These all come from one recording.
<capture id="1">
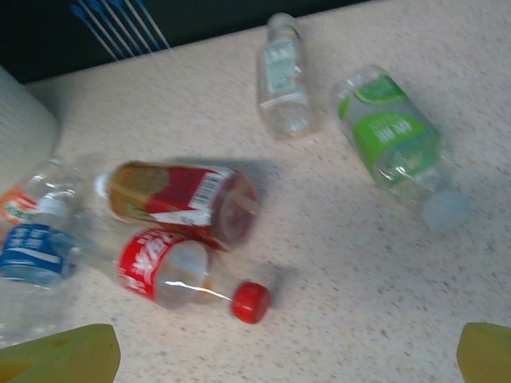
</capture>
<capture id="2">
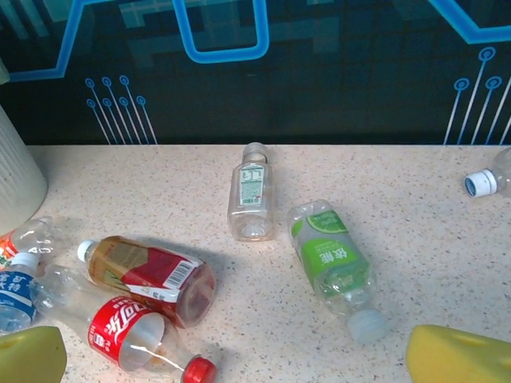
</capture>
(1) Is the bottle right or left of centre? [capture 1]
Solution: right
